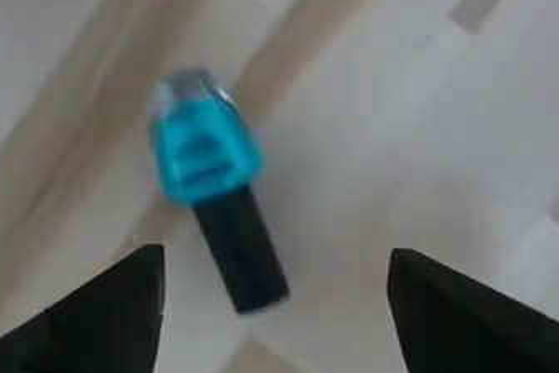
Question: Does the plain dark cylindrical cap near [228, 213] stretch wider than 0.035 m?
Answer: No.

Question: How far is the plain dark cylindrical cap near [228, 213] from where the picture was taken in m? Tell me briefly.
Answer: I'd estimate 0.136 m.

